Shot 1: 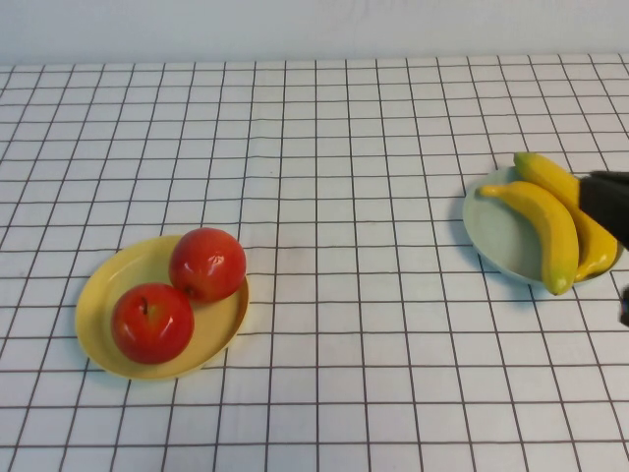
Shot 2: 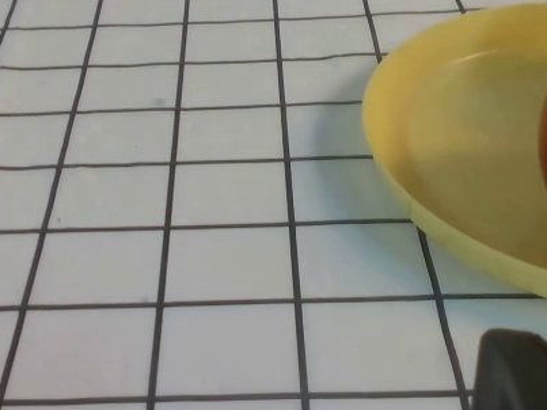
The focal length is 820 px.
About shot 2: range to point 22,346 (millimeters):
266
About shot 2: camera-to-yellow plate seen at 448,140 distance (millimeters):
341
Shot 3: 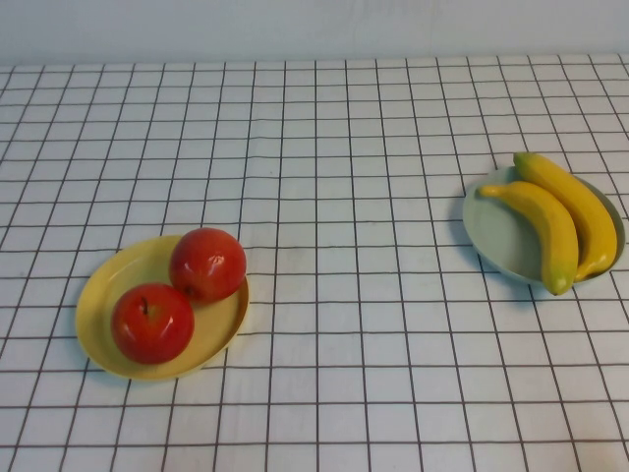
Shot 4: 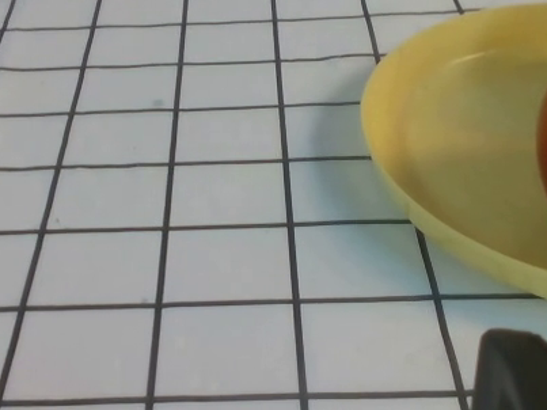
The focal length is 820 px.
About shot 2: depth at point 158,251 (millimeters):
299
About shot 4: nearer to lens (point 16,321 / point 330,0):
point 16,321
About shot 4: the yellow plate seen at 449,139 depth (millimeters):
343
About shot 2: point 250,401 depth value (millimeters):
249
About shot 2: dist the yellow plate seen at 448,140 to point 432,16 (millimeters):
107
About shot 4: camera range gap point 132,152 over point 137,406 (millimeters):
96
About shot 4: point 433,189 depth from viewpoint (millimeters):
319
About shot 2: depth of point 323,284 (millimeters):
285
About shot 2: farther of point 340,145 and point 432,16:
point 432,16
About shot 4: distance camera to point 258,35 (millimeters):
416
